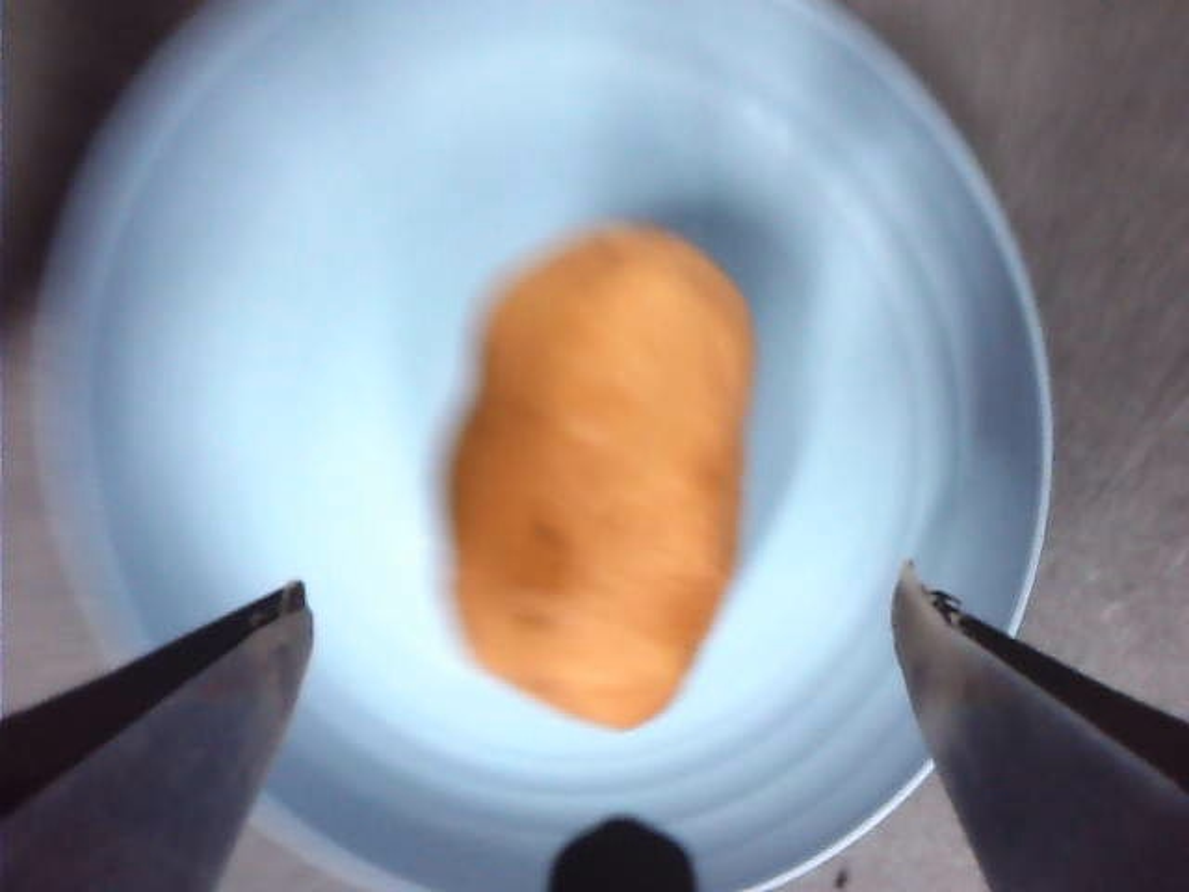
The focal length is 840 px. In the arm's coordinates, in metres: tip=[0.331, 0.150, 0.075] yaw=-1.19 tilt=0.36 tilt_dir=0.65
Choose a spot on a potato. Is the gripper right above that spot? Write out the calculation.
Potato: pixel (601, 472)
Spot straight below the gripper: (614, 591)
Gap right in the picture ≈ -0.003 m
Gap up in the picture ≈ 0.020 m
Picture right, in the arm's axes = (cos(yaw), sin(yaw)) = (cos(-1.19), sin(-1.19)) = (0.372, -0.928)
Picture up, in the arm's axes = (-sin(yaw), cos(yaw)) = (0.928, 0.372)
Move = gap right × picture right + gap up × picture up = -0.003 × (0.372, -0.928) + 0.020 × (0.928, 0.372) = (0.017, 0.010) m
Target = tip + move = (0.331, 0.150) + (0.017, 0.010) = (0.348, 0.160) m
Length of the move = √(0.017² + 0.010²) = 0.01972 m
Lined up (within 0.02 m)? 0.01972 < 0.02, so yes
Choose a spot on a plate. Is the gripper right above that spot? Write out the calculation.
Plate: pixel (186, 372)
Spot straight below the gripper: (614, 591)
Gap right in the picture ≈ -0.099 m
Gap up in the picture ≈ 0.038 m
Picture right, in the arm's axes = (cos(yaw), sin(yaw)) = (cos(-1.19), sin(-1.19)) = (0.372, -0.928)
Picture up, in the arm's axes = (-sin(yaw), cos(yaw)) = (0.928, 0.372)
Move = gap right × picture right + gap up × picture up = -0.099 × (0.372, -0.928) + 0.038 × (0.928, 0.372) = (-0.002, 0.106) m
Target = tip + move = (0.331, 0.150) + (-0.002, 0.106) = (0.329, 0.256) m
Length of the move = √((-0.002)² + 0.106²) = 0.106 m
Lined up (within 0.02 m)? 0.106 ≥ 0.02, so no
